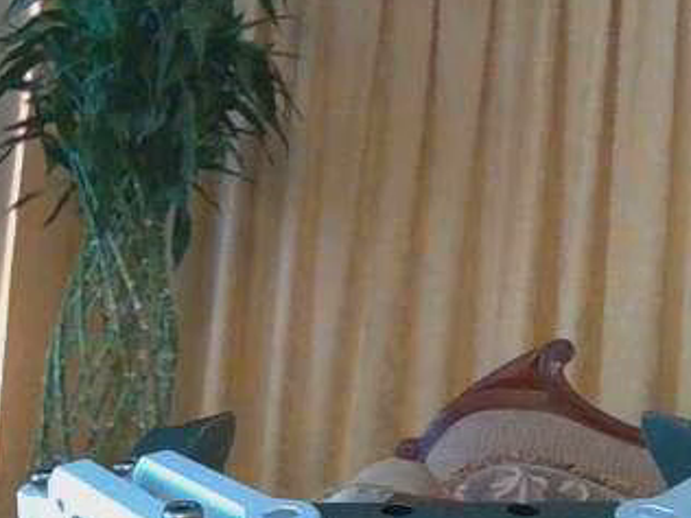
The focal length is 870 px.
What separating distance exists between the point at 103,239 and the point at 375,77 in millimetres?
1008

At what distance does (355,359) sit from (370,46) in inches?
37.30

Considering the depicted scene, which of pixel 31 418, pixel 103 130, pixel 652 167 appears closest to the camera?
pixel 103 130

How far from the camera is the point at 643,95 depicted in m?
2.368

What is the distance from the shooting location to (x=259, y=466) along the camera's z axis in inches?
102.66

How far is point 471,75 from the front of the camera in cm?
251.7

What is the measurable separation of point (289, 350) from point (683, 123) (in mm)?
1313

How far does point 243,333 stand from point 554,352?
108.4 cm

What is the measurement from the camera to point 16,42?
2059 mm

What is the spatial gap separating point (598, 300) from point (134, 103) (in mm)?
1346

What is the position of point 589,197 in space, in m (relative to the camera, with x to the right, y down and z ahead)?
(0.691, -0.174, 2.399)

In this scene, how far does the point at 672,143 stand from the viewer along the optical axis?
2342 millimetres

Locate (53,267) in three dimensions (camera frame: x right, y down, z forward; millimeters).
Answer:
(-928, 26, 2808)

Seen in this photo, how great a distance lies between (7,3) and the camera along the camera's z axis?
2.732 meters

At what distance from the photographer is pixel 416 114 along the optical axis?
2556 millimetres

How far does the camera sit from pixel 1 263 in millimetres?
2839

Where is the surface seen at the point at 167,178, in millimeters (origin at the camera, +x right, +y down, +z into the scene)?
(-410, -189, 2019)

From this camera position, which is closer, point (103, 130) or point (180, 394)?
point (103, 130)

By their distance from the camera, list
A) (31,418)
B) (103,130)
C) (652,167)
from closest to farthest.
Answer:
(103,130) → (652,167) → (31,418)

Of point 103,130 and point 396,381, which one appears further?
point 396,381

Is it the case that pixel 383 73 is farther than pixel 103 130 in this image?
Yes

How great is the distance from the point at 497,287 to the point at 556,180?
351 mm

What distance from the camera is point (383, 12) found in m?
2.593
